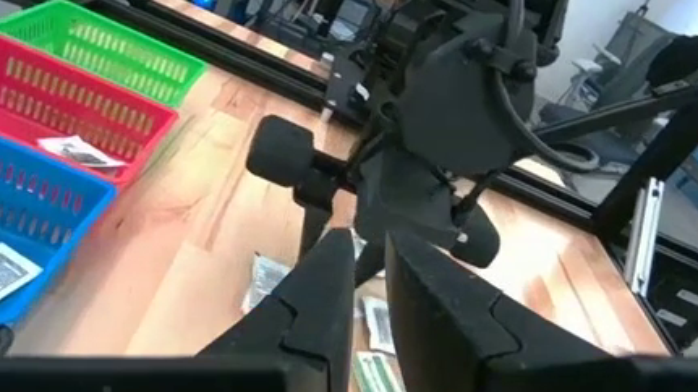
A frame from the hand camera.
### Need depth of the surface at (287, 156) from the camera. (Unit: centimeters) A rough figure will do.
33 cm

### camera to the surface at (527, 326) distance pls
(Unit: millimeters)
67 mm

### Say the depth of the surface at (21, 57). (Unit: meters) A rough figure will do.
0.38 m

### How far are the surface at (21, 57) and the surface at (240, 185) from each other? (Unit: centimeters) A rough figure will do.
20 cm

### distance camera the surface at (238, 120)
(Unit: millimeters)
552 mm

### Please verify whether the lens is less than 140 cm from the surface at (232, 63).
Yep

